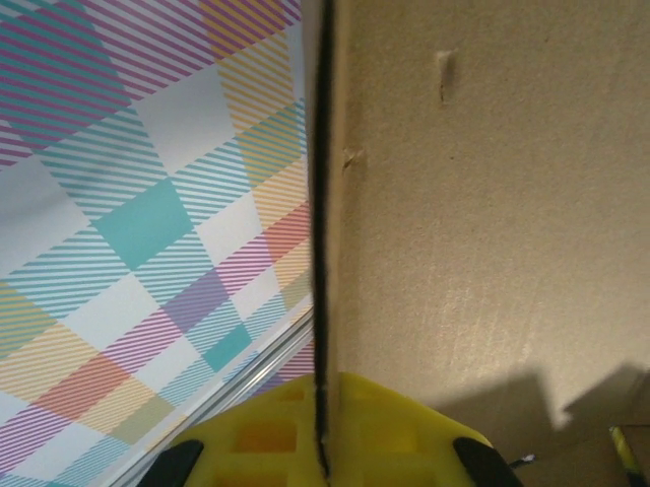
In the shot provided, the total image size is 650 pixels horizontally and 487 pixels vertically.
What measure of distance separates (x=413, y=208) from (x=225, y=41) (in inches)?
13.44

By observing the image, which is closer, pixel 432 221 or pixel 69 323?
pixel 432 221

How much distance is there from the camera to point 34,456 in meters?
0.514

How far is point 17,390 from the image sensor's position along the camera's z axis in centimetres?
43.3

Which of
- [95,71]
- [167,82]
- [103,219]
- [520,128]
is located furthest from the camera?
[103,219]

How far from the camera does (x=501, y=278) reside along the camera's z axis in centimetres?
12.6

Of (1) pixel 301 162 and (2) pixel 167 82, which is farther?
(1) pixel 301 162

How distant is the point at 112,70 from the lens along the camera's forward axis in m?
0.318

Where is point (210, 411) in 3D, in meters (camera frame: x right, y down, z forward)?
(-0.211, 0.321, 0.765)

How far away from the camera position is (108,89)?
0.324m

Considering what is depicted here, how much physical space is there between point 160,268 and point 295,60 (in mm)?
289

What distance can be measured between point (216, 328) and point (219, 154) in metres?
0.317

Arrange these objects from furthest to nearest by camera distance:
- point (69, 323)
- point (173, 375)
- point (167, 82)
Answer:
point (173, 375)
point (69, 323)
point (167, 82)

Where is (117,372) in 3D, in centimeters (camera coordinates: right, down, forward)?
(-27.5, 17.4, 53.7)

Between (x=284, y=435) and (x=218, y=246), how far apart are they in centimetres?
48.3

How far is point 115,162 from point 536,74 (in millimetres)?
362

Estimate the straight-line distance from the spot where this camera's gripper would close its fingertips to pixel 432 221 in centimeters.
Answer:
5.3

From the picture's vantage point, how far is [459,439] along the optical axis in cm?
6.2

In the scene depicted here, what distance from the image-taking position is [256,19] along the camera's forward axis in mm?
380

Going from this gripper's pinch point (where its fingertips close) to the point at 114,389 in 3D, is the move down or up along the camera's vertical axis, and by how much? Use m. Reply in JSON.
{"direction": "down", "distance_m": 0.167}

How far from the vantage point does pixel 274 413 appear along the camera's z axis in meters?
0.072

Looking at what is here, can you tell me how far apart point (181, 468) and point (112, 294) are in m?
0.453

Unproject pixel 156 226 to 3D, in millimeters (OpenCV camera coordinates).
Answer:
(-182, -20, 443)

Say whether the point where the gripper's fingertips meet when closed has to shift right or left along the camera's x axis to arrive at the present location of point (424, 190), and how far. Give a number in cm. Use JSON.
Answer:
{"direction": "right", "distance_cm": 2.6}

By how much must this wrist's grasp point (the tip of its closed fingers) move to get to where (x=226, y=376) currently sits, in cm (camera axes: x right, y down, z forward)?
(-18.3, 22.2, 68.2)

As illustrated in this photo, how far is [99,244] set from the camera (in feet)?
1.321

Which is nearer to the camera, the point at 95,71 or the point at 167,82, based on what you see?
the point at 95,71
